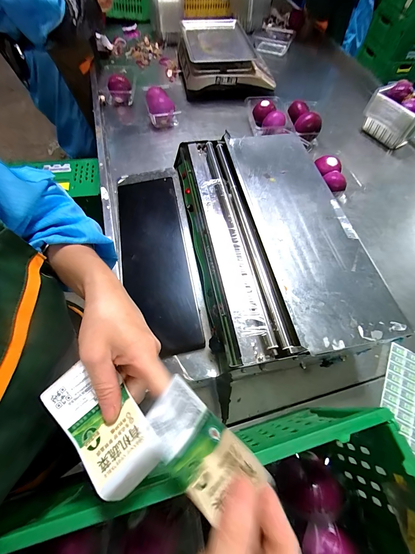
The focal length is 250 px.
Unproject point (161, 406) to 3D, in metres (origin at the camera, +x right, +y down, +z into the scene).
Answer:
(-0.036, 0.102, 0.198)

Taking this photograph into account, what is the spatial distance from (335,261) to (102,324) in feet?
1.24

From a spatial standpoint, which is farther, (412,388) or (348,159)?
(348,159)

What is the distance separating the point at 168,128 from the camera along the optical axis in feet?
2.87

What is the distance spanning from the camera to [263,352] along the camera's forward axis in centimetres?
36.2

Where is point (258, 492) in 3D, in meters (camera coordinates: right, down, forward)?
(0.031, 0.132, 0.154)

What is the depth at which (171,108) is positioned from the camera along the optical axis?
2.737 feet

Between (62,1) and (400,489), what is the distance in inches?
53.41

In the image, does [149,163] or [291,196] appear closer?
[291,196]

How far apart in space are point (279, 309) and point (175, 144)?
0.69 metres

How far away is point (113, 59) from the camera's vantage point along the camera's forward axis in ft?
3.59

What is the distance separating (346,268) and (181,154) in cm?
41.5

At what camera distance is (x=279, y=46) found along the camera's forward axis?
1133 mm

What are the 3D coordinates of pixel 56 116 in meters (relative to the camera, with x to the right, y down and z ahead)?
(-0.676, -0.718, 1.123)

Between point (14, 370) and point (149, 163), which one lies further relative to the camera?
point (149, 163)

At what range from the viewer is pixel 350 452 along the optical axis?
1.172 feet

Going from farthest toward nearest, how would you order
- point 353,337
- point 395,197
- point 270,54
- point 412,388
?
point 270,54
point 395,197
point 412,388
point 353,337

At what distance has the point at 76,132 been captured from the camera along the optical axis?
1118 mm

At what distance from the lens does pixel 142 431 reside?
0.20m

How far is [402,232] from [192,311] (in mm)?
633

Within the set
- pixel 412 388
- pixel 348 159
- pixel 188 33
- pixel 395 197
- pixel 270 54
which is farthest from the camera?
pixel 270 54

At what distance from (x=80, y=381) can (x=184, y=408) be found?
10.1cm

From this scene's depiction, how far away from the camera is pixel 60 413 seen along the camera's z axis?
21.1 centimetres
